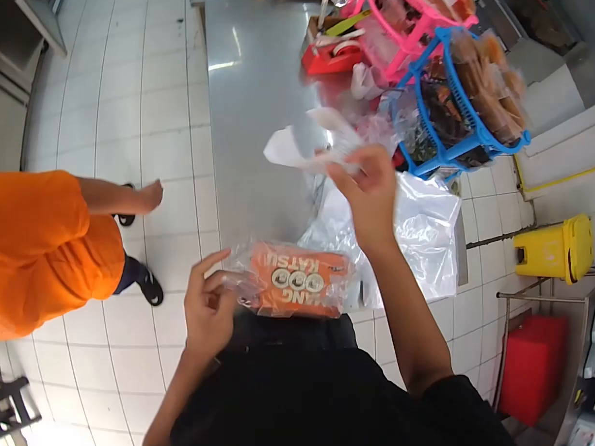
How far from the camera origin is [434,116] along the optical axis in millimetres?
594

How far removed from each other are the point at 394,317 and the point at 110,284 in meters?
0.70

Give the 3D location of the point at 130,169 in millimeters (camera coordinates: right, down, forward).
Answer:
(-937, -305, 1471)

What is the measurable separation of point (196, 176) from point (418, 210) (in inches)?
47.38

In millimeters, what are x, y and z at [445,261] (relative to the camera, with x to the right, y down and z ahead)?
(407, 103, 732)

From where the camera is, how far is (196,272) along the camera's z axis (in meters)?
0.35

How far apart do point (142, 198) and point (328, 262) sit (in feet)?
1.50

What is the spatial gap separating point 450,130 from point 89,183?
0.77 metres

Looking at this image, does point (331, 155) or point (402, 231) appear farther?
point (402, 231)

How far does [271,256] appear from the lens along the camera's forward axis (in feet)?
1.67

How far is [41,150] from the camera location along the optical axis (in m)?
1.34

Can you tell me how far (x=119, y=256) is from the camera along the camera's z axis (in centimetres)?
71.6

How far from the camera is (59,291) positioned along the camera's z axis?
0.46 meters

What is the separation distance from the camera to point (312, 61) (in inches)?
28.85

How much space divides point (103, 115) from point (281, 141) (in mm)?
1636

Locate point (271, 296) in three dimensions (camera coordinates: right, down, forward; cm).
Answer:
(-4.1, 12.0, 47.1)

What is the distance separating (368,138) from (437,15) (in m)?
0.36

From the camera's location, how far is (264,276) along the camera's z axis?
502 millimetres

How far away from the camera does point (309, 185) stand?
2.299ft

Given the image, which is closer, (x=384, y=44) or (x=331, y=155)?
(x=331, y=155)
